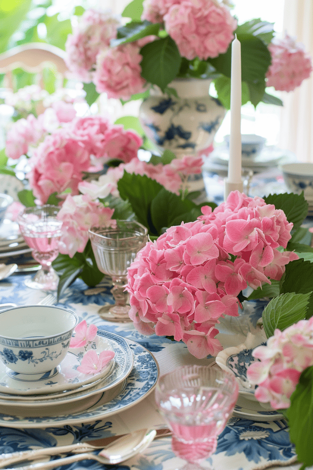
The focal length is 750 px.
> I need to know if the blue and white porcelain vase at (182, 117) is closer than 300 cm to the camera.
Yes
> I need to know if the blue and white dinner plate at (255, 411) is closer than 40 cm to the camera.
No
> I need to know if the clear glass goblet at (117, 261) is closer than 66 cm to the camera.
No
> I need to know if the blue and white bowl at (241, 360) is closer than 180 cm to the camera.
Yes
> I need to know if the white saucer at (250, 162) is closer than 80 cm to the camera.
No
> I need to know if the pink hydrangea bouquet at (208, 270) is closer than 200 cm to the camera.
Yes
